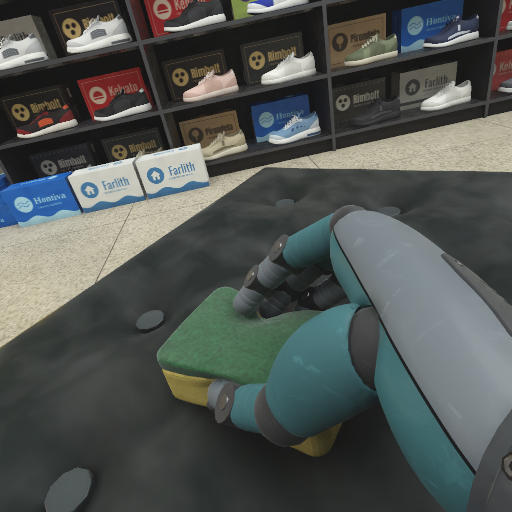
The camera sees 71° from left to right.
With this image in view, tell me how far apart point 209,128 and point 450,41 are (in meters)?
1.305

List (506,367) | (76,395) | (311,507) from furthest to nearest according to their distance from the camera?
1. (76,395)
2. (311,507)
3. (506,367)

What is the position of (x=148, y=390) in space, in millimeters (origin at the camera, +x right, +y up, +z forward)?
(-62, -78, 207)

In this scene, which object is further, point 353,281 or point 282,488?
point 282,488

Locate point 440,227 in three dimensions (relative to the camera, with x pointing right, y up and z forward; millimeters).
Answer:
(153, 24, 296)

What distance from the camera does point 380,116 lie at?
1945mm

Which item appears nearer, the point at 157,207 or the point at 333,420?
the point at 333,420

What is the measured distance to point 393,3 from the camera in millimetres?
1933

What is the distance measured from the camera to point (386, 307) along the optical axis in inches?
3.61

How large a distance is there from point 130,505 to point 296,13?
218.3cm

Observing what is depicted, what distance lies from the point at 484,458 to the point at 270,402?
66 mm

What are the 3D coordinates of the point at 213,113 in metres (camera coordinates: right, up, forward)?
(-0.242, 0.810, 2.028)

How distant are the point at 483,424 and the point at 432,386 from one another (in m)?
0.010

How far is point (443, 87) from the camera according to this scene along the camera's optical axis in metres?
2.046

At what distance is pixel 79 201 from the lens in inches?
71.64

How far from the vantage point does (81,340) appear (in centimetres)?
25.9

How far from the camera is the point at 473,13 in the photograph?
1877 millimetres

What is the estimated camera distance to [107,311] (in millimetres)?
292

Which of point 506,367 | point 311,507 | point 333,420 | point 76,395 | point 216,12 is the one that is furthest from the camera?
point 216,12

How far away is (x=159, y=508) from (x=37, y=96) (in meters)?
2.207

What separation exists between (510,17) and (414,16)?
1.768ft

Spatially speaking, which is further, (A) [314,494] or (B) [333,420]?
(A) [314,494]

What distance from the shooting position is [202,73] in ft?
6.146
